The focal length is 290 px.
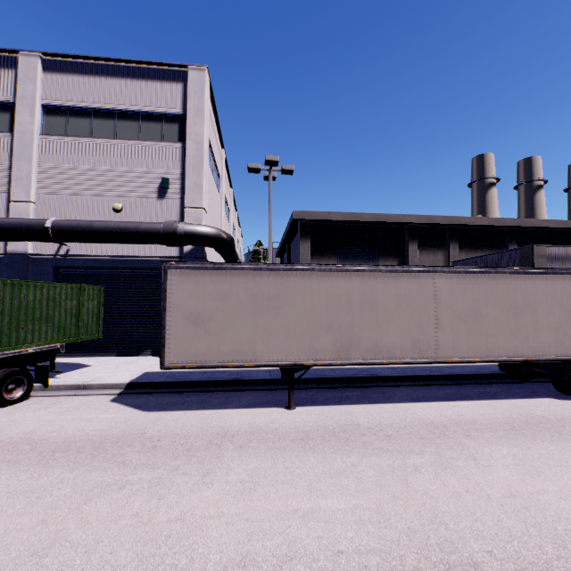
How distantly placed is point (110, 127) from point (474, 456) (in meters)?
19.2

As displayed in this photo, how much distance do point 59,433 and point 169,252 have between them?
9.36 meters

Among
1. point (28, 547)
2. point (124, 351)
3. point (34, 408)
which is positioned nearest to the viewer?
point (28, 547)

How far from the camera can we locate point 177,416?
745 cm

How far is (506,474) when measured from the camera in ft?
16.3

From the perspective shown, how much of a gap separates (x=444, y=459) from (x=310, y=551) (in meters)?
3.39

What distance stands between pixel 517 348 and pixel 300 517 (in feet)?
27.1

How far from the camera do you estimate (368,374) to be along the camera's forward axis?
35.1 ft

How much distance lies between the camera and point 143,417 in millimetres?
7387

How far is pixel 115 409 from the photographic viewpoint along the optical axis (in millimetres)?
7871

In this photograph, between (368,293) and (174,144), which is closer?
(368,293)

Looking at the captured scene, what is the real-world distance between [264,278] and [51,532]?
19.4 feet

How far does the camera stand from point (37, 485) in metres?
4.62

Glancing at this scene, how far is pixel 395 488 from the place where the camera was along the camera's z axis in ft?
15.0

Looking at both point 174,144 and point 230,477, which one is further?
point 174,144

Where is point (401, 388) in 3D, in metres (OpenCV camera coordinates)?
(4.01, 3.57, 9.90)

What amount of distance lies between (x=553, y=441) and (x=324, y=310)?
570 cm

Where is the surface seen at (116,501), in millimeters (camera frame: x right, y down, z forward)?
(-2519, 3224, 4254)

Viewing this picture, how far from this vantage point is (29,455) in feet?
18.1

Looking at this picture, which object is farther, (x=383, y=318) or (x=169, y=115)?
(x=169, y=115)

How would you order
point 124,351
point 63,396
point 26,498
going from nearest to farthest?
1. point 26,498
2. point 63,396
3. point 124,351

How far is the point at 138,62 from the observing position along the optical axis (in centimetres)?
1454

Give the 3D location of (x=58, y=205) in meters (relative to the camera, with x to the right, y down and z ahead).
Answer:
(-11.07, -3.89, 13.91)
